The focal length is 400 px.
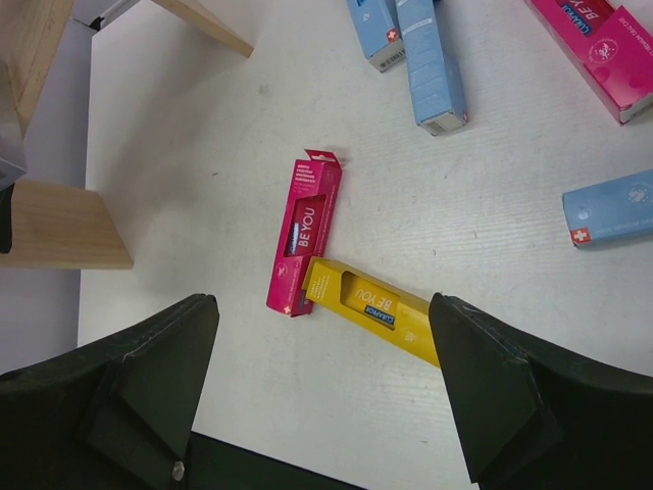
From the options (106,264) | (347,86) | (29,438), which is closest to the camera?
(29,438)

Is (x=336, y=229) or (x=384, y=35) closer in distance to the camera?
(x=384, y=35)

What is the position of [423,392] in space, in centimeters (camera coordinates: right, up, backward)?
(8.8, -13.2, -35.5)

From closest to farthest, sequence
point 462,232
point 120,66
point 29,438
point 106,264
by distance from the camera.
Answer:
point 29,438
point 462,232
point 106,264
point 120,66

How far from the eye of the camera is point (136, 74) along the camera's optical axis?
0.702 metres

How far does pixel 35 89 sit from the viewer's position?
15.96 inches

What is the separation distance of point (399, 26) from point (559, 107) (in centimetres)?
15.9

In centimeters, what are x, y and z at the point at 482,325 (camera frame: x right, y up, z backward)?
(4.2, -2.2, -10.6)

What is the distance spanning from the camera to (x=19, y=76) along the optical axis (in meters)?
0.410

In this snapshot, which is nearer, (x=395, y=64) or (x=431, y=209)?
(x=431, y=209)

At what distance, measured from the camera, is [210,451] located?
1.687ft

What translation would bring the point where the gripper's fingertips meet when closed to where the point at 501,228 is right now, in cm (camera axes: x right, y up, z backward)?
(14.8, 3.1, -17.8)

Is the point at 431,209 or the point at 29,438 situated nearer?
the point at 29,438

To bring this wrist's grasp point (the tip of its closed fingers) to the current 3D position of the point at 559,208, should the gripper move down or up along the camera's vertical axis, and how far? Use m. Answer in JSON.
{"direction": "up", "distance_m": 0.045}

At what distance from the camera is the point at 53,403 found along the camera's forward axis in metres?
0.062

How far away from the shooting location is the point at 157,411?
99 mm

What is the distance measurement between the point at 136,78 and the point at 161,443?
2.454 feet

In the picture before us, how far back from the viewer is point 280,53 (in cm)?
49.4

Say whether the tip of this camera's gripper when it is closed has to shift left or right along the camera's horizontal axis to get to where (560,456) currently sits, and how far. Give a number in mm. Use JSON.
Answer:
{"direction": "right", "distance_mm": 43}

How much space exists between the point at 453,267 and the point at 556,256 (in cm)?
8.0

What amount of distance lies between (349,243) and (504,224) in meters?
0.150

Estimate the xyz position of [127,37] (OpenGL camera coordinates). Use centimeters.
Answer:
(-36.4, 38.0, -73.2)

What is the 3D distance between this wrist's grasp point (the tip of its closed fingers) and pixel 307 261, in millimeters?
261

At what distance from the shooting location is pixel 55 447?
6.3 centimetres

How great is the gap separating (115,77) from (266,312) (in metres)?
0.577

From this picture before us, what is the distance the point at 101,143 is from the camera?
758 mm

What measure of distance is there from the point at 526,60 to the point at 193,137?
0.442 meters
